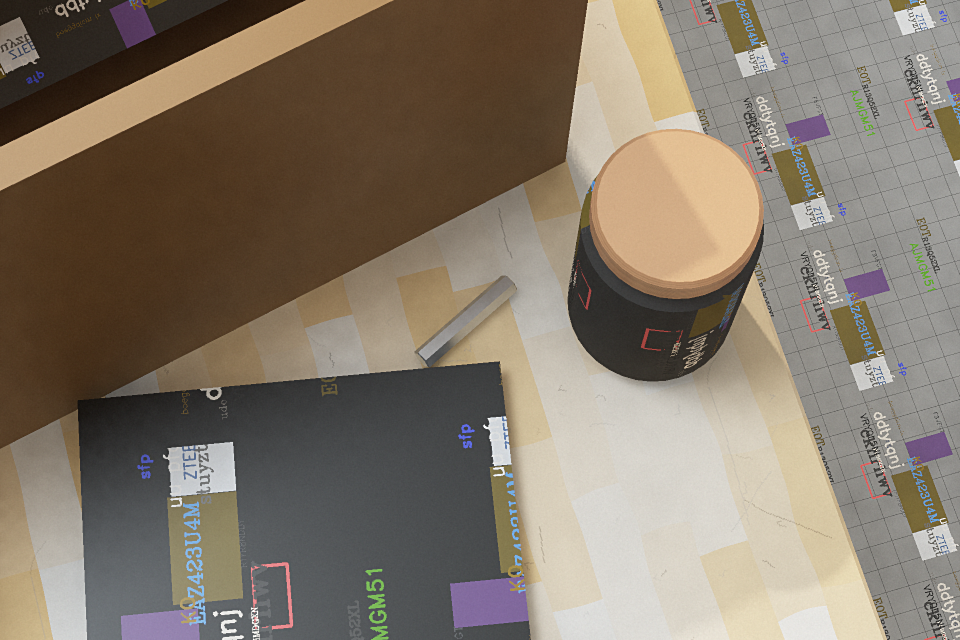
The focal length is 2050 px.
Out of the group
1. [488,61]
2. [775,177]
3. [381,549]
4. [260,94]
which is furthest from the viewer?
[775,177]

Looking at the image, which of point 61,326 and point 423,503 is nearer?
point 61,326

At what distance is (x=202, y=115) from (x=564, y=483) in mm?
253

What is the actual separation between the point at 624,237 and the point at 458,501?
0.461 ft

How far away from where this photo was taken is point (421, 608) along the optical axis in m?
0.82

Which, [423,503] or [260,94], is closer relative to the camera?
[260,94]

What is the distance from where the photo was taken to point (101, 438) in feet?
2.75

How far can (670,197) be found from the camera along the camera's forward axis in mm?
766

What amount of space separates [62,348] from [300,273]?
0.359 ft

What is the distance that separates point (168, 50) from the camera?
2.969 ft

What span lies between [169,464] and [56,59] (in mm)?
174

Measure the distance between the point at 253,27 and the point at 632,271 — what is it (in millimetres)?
176

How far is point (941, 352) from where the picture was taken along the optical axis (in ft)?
5.70

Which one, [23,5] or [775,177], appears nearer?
[23,5]

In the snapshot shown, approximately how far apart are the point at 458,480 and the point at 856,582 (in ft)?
0.55

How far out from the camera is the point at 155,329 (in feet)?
2.69

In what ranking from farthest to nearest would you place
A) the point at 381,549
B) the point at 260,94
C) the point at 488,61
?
the point at 381,549
the point at 488,61
the point at 260,94

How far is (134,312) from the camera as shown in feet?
2.60

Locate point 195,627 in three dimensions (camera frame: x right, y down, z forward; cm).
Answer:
(-11.3, 12.2, 81.2)

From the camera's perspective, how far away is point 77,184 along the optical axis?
2.205 ft

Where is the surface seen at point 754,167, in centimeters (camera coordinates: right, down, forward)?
(24.0, -13.3, 179.1)

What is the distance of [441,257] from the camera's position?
2.882 ft

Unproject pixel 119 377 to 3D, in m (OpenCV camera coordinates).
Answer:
(-0.149, 0.024, 0.846)
